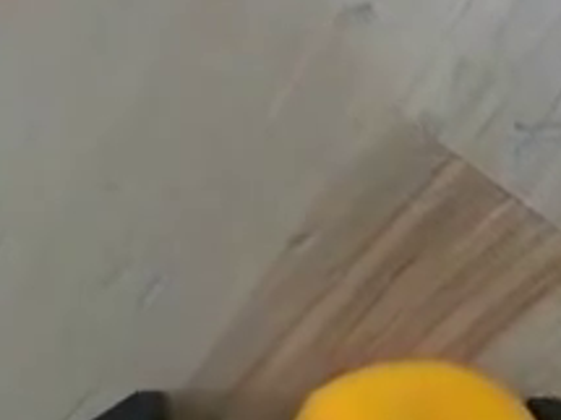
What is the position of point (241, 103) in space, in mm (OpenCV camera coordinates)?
(-5, -12, 100)

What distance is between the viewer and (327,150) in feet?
0.331

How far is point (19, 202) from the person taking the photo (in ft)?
0.331

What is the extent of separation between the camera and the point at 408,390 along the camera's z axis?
8.7cm

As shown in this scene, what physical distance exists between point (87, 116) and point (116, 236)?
0.014 metres

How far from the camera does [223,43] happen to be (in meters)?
0.099

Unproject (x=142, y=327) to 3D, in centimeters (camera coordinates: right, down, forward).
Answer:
(-1.7, 1.4, 10.3)

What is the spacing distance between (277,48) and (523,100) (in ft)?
0.096

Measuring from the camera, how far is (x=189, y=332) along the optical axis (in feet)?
0.337

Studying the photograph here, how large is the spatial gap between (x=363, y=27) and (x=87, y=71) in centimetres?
3.2

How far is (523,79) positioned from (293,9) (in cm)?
2.8

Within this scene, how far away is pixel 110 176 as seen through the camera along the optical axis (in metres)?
0.101

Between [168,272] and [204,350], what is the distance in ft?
0.035

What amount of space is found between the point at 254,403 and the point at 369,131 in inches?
1.42

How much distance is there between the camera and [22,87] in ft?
0.326

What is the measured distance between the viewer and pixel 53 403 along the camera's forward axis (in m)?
0.103

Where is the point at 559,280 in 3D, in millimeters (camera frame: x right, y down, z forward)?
(34, 9, 103)

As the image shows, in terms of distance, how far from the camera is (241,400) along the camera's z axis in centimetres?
10.4
